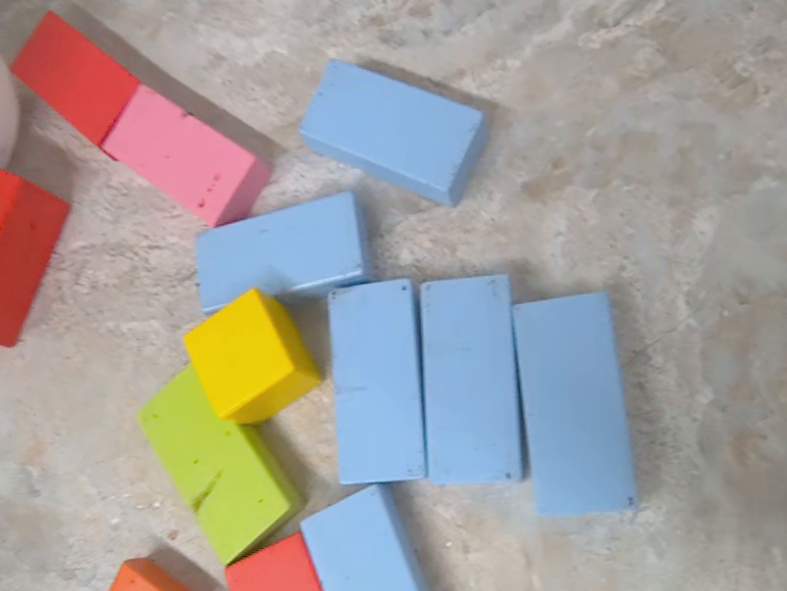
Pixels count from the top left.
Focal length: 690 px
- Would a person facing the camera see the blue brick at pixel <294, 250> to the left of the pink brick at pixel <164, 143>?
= yes
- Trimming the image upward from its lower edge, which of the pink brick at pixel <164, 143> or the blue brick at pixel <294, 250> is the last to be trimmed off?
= the pink brick
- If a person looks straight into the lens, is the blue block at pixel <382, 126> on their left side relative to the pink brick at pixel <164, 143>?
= yes
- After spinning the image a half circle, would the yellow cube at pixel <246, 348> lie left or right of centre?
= right
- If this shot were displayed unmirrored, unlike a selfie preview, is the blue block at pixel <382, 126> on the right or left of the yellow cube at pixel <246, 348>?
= right
